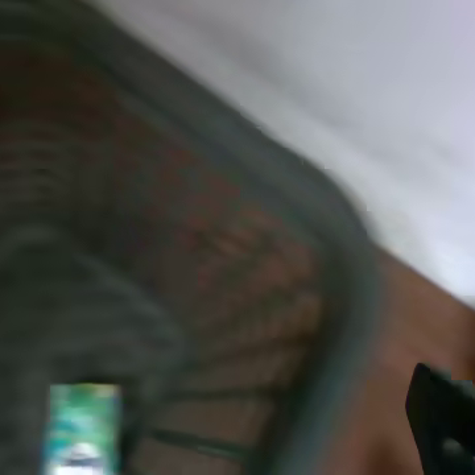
Q: In the camera's view, which direction should the gripper travel to get farther from the green packet at [82, 430], right or left?
A: right
Q: Does the part of the grey basket at [32, 195] lie within pixel columns width / 2 to width?
A: no
